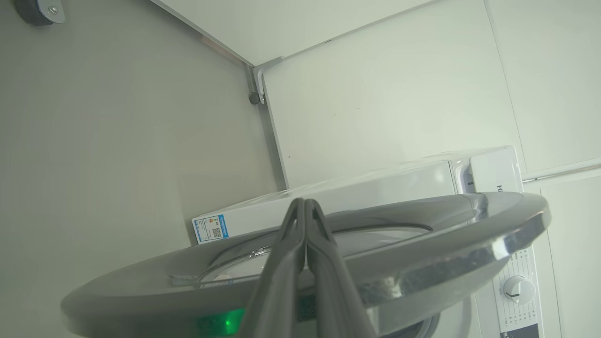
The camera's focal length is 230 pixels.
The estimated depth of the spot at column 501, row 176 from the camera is 0.372 metres.
